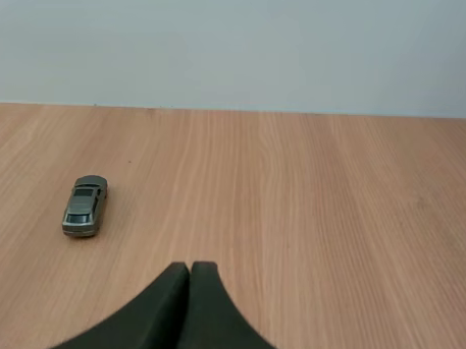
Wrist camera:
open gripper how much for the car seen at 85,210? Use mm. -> Roughly 26 millimeters
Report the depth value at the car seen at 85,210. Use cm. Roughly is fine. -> Roughly 30 centimeters
